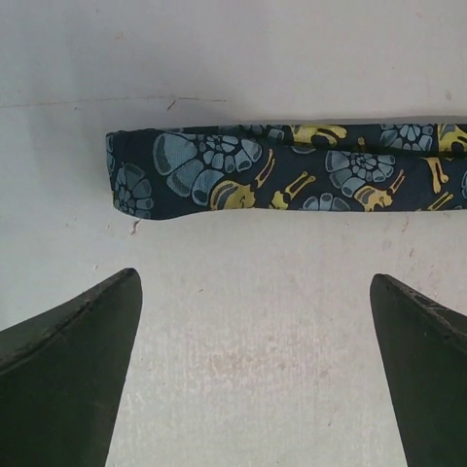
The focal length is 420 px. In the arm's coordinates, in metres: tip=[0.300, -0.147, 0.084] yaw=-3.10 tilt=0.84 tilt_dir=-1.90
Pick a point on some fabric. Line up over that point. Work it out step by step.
Fabric: at (305, 167)
Spot straight below the gripper: (198, 252)
Error right in the image ≈ 0.056 m
Error up in the image ≈ 0.044 m
Image right, in the arm's axes = (cos(yaw), sin(yaw)) = (cos(-3.10), sin(-3.10)) = (-0.999, -0.042)
Image up, in the arm's axes = (-sin(yaw), cos(yaw)) = (0.042, -0.999)
Move = error right · image right + error up · image up = 0.056 · (-0.999, -0.042) + 0.044 · (0.042, -0.999) = (-0.054, -0.046) m
New position = tip + move = (0.300, -0.147) + (-0.054, -0.046) = (0.246, -0.193) m
Length of the move = √((-0.054)² + (-0.046)²) = 0.071 m
Lined up before the move (within 0.02 m)? 0.071 ≥ 0.02, so no
